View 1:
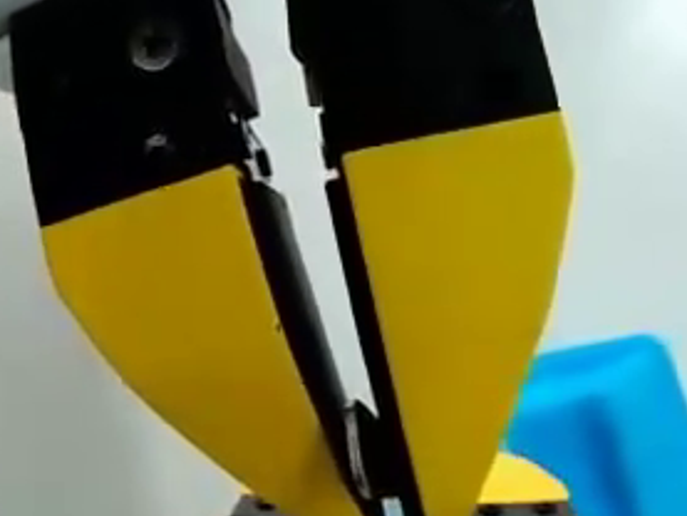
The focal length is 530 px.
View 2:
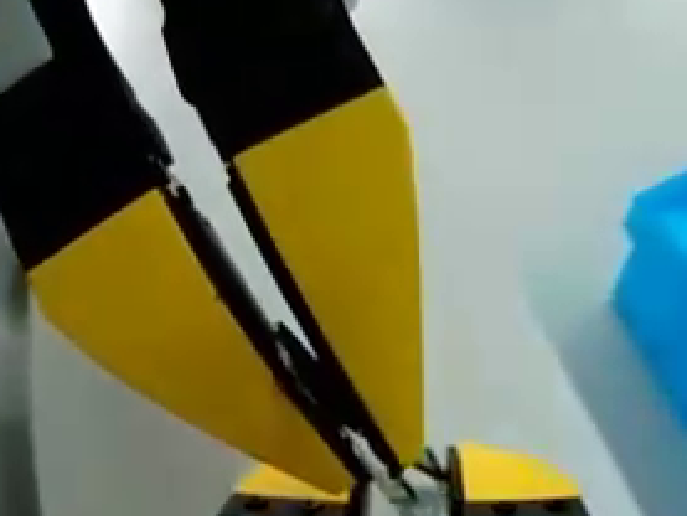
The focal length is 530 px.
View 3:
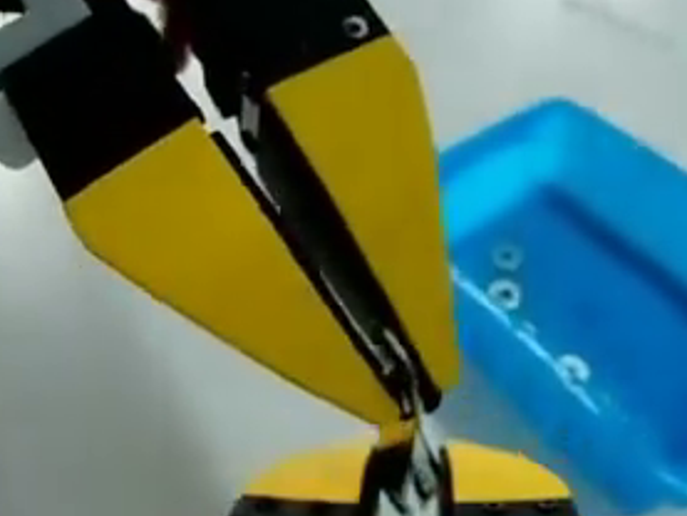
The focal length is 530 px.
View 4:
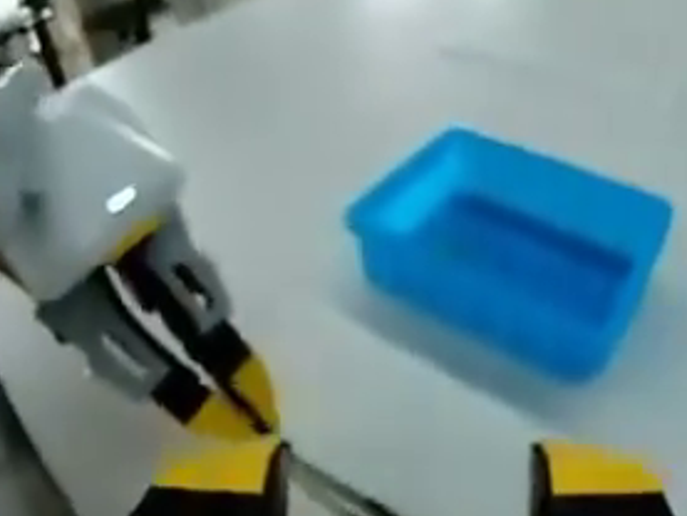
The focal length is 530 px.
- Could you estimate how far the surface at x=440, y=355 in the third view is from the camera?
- Depth: 7.5 centimeters.
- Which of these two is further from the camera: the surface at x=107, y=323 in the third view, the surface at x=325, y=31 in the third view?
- The surface at x=107, y=323 in the third view is further.
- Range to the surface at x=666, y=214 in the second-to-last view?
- Roughly 21.4 centimeters from the viewpoint.
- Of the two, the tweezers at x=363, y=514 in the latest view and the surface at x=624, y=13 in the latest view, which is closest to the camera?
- The nearer one is the tweezers at x=363, y=514 in the latest view.
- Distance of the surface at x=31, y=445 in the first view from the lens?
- Maybe 20.4 centimeters.
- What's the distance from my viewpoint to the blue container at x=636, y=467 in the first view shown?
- 19.6 centimeters, roughly.
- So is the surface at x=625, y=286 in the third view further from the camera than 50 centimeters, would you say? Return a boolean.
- False
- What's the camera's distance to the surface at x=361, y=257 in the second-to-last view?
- 7.4 centimeters or so.
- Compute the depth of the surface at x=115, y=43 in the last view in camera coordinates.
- The depth is 226.8 centimeters.
